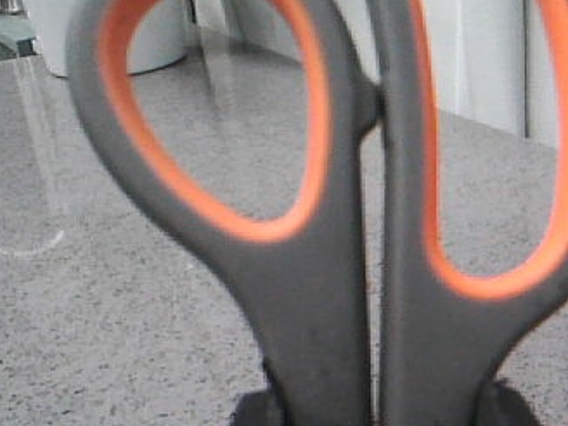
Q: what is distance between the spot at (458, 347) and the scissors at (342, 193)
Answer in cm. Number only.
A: 2.6
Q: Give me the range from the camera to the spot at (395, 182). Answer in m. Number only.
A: 0.112
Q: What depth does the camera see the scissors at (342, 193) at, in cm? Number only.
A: 11.1
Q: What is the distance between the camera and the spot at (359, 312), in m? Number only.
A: 0.110
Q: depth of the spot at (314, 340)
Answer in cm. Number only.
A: 10.9
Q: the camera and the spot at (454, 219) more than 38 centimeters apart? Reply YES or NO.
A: YES
